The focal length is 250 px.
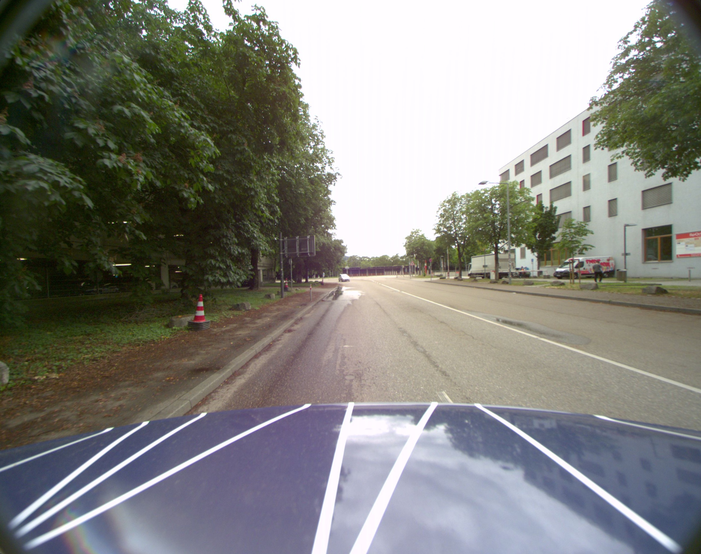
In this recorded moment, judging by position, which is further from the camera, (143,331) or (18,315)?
(143,331)

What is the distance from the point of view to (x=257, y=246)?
948 centimetres

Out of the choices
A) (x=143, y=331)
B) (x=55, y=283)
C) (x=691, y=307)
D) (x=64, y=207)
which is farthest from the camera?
(x=691, y=307)

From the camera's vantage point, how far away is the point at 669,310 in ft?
25.9

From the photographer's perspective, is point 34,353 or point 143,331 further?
point 143,331

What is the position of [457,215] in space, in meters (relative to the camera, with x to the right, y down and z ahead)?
(12.89, -7.82, 30.11)

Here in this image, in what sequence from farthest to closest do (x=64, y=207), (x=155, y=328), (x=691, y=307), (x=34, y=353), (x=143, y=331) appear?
(x=691, y=307), (x=155, y=328), (x=143, y=331), (x=34, y=353), (x=64, y=207)

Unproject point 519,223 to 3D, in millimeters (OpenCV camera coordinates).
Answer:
(14986, -5010, 21947)

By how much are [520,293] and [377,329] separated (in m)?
11.7

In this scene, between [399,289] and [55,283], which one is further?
[399,289]

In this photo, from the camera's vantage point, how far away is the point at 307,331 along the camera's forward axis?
757 cm

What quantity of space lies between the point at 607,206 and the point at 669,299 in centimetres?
2627

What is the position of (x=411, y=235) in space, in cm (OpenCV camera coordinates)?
(1328, -982, 5510)

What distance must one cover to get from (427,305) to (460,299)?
2784 mm

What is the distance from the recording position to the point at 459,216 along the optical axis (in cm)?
3001

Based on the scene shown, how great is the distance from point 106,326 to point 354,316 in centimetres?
747

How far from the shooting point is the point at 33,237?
3.65m

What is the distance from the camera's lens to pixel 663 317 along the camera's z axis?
7.56m

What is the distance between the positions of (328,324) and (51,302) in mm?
10732

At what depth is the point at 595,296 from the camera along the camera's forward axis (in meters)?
11.6

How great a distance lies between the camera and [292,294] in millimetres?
19193

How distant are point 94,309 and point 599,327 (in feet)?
55.8

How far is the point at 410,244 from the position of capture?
47.9 metres
